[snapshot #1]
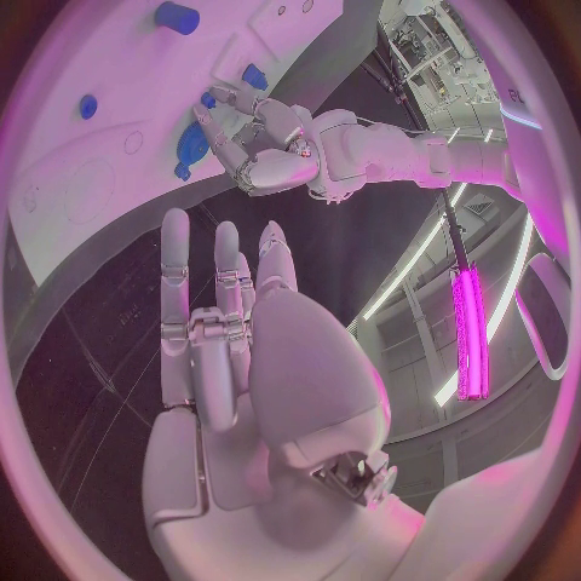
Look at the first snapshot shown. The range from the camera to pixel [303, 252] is 106.5 cm.
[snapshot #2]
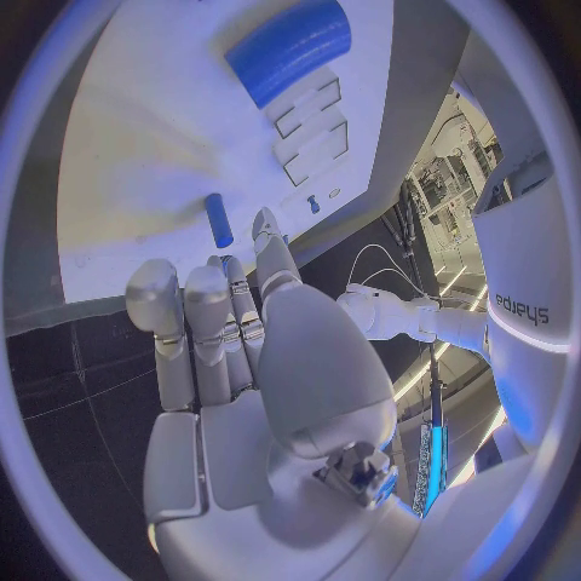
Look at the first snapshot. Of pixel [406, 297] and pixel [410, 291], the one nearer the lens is pixel [410, 291].
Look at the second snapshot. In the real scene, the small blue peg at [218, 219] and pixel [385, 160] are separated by 29.2 cm, point to point.
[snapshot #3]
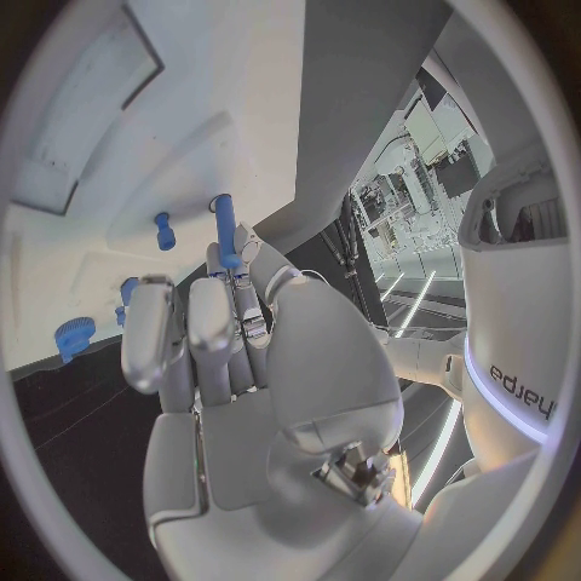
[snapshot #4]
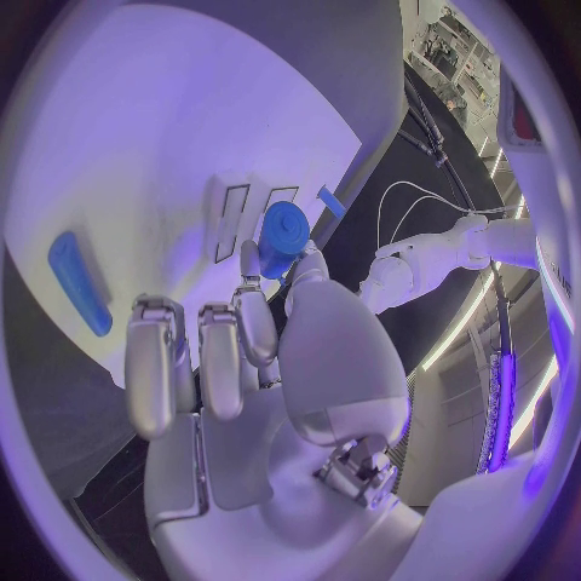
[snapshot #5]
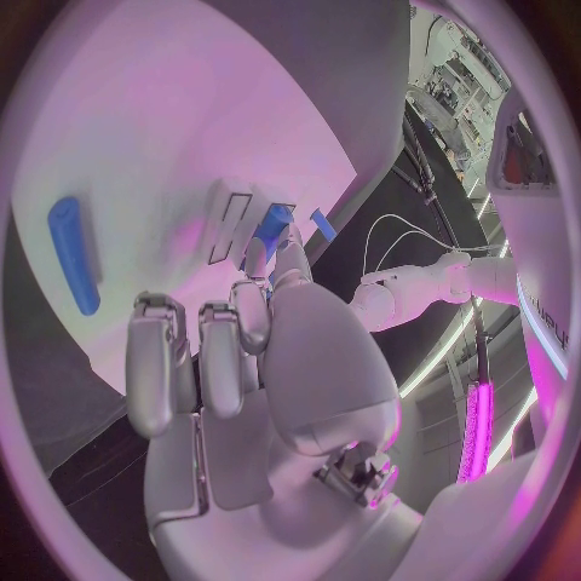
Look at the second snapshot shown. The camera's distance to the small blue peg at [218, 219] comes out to 13.1 cm.
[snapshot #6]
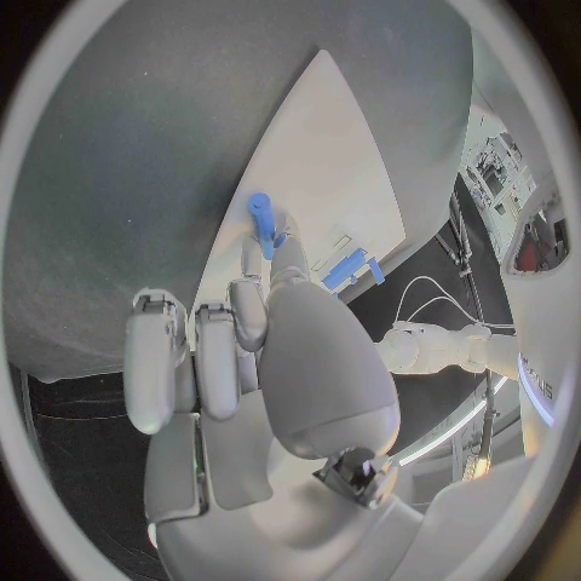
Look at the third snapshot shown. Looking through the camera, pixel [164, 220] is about 9.5 cm away.
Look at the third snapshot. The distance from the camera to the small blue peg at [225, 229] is 11.6 cm.
